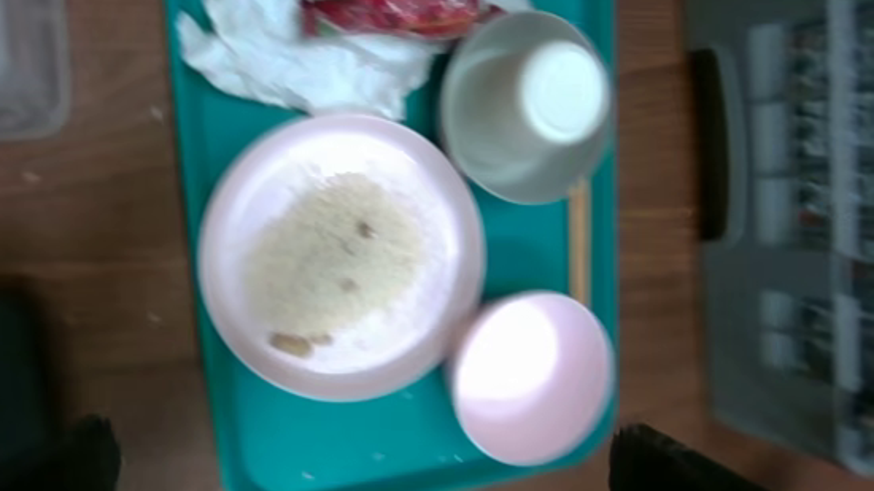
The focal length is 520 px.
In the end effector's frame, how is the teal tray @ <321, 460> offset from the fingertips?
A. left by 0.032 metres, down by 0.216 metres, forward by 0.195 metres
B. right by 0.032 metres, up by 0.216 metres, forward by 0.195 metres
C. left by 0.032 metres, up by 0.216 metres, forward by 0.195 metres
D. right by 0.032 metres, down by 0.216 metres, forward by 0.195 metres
A
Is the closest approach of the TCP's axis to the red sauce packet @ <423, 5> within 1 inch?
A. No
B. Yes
A
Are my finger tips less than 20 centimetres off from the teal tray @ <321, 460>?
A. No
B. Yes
A
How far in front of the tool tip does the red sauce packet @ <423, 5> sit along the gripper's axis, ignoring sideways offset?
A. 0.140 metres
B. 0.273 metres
B
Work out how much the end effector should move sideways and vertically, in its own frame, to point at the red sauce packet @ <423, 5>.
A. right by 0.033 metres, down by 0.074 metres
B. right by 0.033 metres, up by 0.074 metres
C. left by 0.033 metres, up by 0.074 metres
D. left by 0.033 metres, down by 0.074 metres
B
